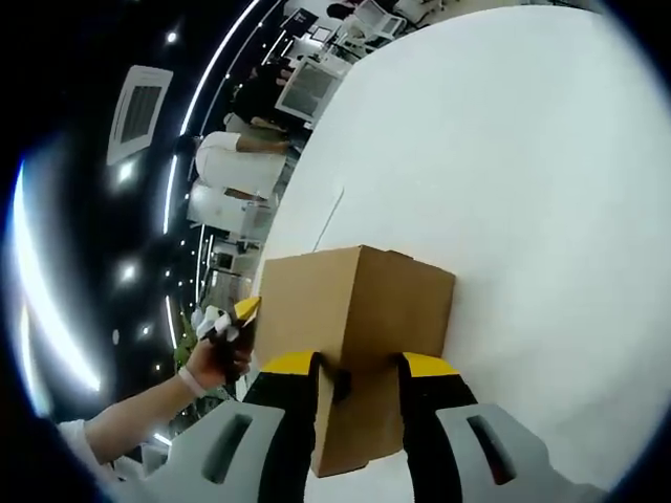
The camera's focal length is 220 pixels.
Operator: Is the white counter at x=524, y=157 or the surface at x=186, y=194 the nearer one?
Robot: white counter at x=524, y=157
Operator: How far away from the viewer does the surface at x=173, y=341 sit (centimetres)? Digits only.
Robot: 413.3
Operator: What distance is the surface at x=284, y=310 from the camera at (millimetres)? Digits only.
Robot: 181
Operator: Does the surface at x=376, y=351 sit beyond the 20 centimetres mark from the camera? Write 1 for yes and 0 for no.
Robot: 0
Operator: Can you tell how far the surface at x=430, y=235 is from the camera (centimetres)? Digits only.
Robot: 18.7
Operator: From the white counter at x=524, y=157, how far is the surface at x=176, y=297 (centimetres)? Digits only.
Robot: 642.0
